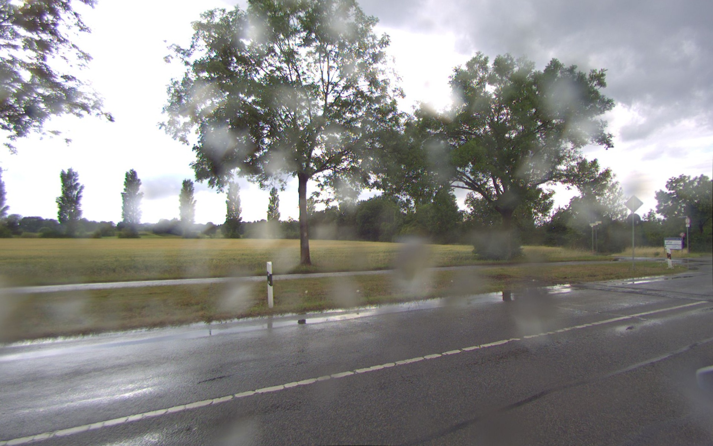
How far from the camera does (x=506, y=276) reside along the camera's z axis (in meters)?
13.6

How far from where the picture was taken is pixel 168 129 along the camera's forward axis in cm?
1564

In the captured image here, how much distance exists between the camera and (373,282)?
1143cm

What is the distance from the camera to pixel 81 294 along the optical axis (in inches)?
346

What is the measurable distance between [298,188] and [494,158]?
11752 mm

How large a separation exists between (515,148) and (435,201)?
18.4 ft

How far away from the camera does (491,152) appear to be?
22.5 metres

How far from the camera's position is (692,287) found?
395 inches

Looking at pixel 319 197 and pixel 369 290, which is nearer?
pixel 369 290

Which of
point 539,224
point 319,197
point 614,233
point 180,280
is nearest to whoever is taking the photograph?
point 180,280

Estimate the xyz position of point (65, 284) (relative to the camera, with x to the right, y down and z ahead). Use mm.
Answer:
(-8780, 1681, 10926)

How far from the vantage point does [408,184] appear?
21.2 m

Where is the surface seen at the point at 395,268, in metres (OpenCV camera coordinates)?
(1.63, 1.85, 16.55)

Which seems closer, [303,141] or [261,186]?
[303,141]

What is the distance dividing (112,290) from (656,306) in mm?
12292

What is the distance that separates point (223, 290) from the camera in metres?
9.72

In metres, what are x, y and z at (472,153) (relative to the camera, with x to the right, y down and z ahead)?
(5.96, -3.62, 19.18)

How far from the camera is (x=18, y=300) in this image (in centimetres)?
814

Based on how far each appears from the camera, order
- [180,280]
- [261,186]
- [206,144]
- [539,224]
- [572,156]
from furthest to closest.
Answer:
[539,224], [572,156], [261,186], [206,144], [180,280]

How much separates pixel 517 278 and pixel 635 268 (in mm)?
9127

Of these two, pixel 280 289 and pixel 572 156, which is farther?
pixel 572 156

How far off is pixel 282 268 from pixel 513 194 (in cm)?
1526

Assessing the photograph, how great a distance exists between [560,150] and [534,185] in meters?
4.07
